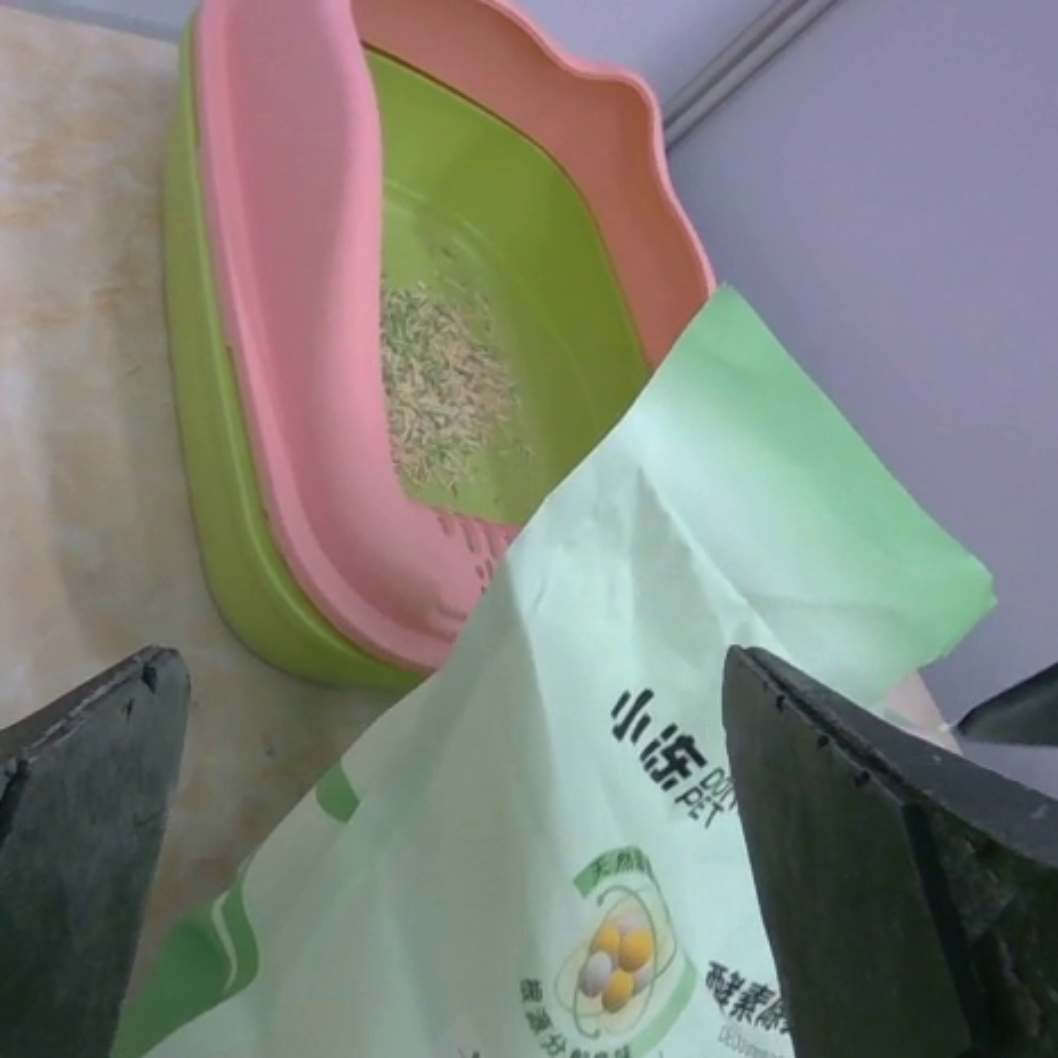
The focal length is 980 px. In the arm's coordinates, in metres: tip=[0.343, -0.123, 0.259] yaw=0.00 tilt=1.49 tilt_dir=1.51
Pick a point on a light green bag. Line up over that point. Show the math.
Light green bag: at (486, 925)
Going straight down, the gripper lands at: (23, 955)
Gap right in the image ≈ 0.049 m
Gap up in the image ≈ -0.019 m (as if seen from straight overhead; perspective puts the point's pixel above the landing spot)
Image right, in the arm's axes = (cos(yaw), sin(yaw)) = (cos(0.00), sin(0.00)) = (1.000, 0.000)
Image up, in the arm's axes = (-sin(yaw), cos(yaw)) = (0.000, 1.000)
Move = gap right * image right + gap up * image up = 0.049 * (1.000, 0.000) + (-0.019) * (0.000, 1.000) = (0.049, -0.019) m
Target = tip + move = (0.343, -0.123) + (0.049, -0.019) = (0.392, -0.142) m
Distance to move = sqrt(0.049^2 + (-0.019)^2) = 0.053 m
Lined up before the move (within 0.02 m)? 0.053 >= 0.02, so no
